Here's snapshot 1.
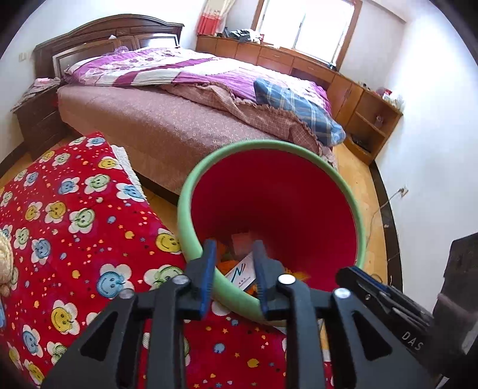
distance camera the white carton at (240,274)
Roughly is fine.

0.33 m.

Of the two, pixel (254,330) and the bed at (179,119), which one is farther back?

The bed at (179,119).

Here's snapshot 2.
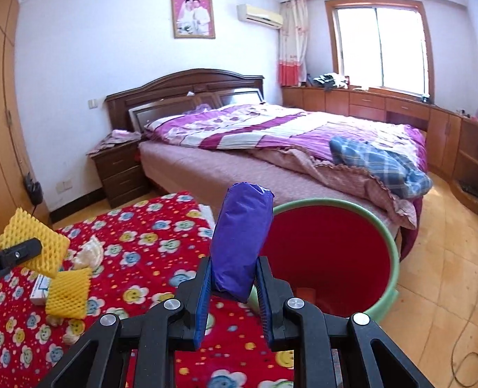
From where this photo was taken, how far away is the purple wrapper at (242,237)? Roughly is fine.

0.12 m.

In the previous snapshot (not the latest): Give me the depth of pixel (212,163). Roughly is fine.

0.22 m.

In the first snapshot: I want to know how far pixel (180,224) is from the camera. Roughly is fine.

0.15 m.

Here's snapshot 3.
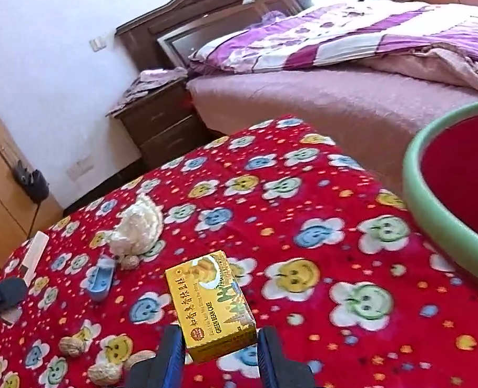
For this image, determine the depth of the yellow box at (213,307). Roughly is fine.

0.11 m.

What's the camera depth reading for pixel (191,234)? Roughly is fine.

0.31 m.

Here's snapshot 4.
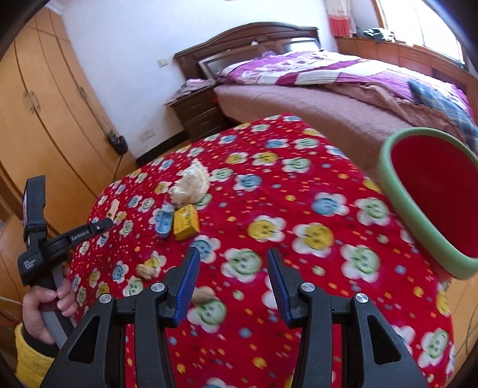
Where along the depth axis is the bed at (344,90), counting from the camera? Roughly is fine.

0.61 m.

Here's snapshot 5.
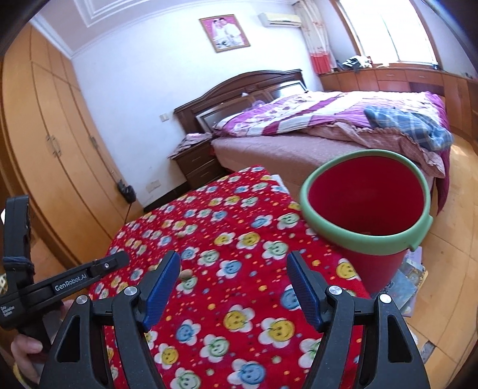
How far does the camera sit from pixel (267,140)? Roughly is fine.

1.14 m.

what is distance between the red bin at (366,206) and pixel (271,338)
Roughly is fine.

0.37 m.

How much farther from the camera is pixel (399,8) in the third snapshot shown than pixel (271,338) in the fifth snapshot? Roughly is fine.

1.52 m.

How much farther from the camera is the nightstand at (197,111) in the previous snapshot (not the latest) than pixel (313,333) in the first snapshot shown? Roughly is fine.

1.50 m.

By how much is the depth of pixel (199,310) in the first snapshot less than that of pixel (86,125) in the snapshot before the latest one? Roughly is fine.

0.84 m.

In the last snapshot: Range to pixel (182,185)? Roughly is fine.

2.22 m.

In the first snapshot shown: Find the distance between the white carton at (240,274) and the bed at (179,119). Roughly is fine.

0.50 m.

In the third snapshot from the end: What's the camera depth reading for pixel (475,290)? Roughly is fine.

0.14 m.

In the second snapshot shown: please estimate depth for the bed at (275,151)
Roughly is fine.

0.89 m.

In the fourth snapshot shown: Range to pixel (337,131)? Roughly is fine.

0.56 m.

